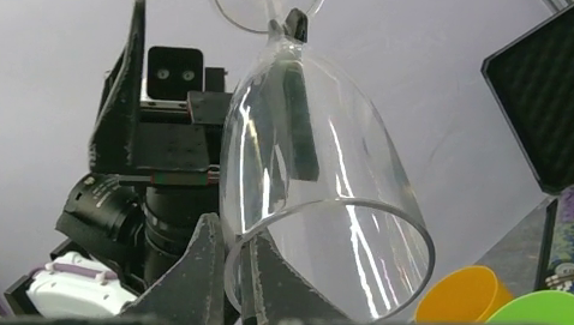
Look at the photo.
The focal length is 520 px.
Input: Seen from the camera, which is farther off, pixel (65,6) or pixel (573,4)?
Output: pixel (65,6)
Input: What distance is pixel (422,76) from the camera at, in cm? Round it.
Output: 86
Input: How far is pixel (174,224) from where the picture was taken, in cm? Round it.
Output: 30
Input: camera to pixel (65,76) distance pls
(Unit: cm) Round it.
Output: 78
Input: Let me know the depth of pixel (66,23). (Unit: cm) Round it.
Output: 78
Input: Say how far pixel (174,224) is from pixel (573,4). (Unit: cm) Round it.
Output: 60
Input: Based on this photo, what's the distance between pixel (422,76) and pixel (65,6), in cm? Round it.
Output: 58
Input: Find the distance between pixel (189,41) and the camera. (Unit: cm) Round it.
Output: 80
